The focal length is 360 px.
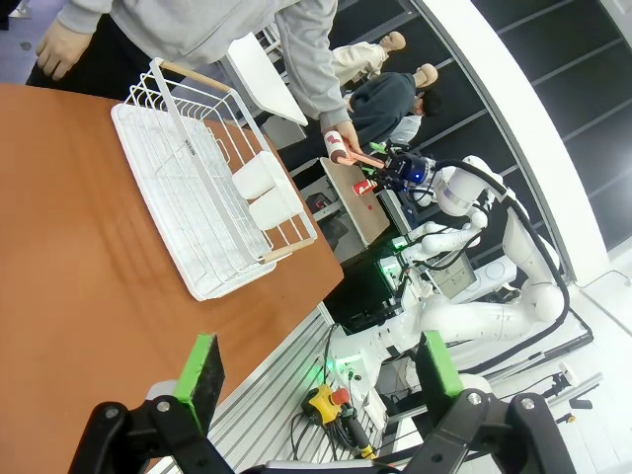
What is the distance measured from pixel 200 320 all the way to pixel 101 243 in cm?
20.1

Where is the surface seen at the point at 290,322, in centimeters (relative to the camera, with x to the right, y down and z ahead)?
(-5.6, 17.8, 78.4)

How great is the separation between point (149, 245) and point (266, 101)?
1030mm

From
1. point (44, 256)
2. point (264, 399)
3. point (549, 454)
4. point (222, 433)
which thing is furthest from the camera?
point (264, 399)

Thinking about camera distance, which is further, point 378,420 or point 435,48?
point 435,48

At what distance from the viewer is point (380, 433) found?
1.09 meters

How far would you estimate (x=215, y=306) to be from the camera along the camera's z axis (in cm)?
59.5

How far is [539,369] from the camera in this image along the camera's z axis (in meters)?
2.69

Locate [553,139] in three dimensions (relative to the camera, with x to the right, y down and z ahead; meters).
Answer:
(2.776, -1.198, 3.419)

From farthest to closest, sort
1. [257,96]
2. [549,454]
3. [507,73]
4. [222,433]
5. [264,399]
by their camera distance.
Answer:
[507,73]
[257,96]
[264,399]
[222,433]
[549,454]

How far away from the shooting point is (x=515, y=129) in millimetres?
3519

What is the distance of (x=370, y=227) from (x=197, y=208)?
1834 millimetres

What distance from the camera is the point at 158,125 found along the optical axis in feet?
2.17

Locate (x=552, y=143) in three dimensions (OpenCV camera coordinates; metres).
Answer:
(2.764, -1.152, 3.434)

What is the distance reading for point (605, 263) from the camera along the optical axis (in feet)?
11.57

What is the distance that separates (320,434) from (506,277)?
11.458ft

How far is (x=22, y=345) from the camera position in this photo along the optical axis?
0.904 feet

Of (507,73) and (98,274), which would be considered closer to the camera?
(98,274)

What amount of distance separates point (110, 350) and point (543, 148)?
4.42 metres

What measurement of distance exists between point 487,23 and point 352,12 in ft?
5.29

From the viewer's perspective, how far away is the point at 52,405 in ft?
0.90

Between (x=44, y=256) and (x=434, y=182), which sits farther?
(x=434, y=182)

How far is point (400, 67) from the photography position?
3.73 metres
